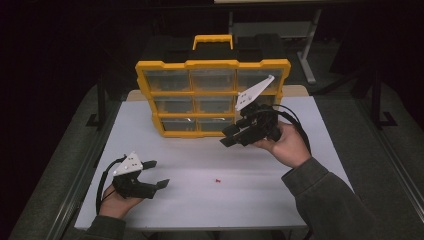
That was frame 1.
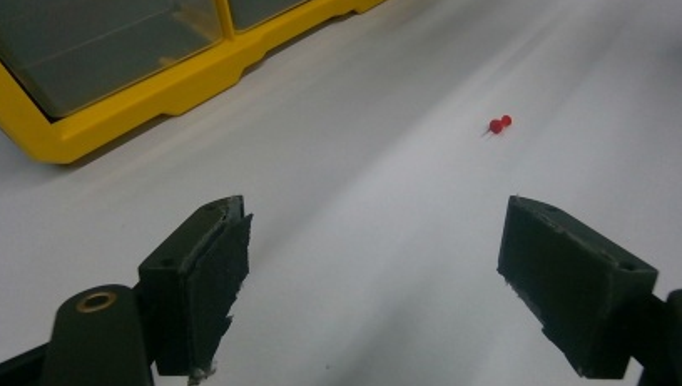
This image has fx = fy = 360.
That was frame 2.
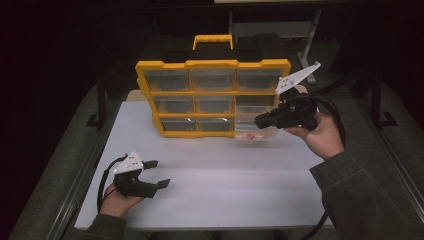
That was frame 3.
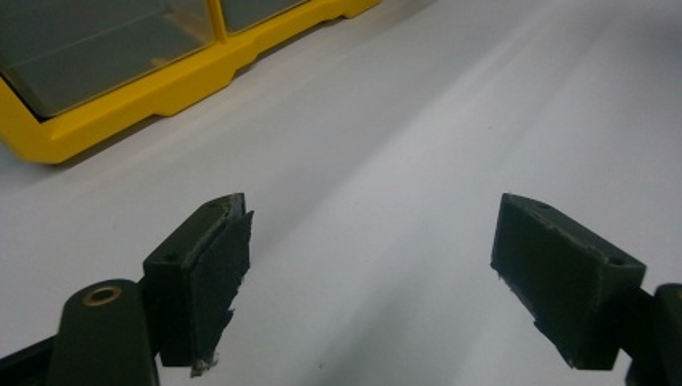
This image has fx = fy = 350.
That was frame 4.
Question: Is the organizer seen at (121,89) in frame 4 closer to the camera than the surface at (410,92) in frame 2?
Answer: Yep

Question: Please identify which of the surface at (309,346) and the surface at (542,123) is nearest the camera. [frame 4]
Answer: The surface at (309,346)

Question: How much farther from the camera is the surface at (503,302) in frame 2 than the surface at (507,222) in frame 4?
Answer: 7.6 cm

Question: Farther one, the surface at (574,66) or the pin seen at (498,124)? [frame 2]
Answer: The surface at (574,66)

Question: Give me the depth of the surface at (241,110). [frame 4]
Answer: 24.2 cm

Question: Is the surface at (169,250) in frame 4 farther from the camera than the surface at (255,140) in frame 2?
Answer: Nope

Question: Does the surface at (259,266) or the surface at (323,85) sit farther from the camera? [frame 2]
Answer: The surface at (323,85)

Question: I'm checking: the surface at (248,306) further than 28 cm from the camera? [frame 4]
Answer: Nope

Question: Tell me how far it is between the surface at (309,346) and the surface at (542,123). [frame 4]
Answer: 21.7 cm

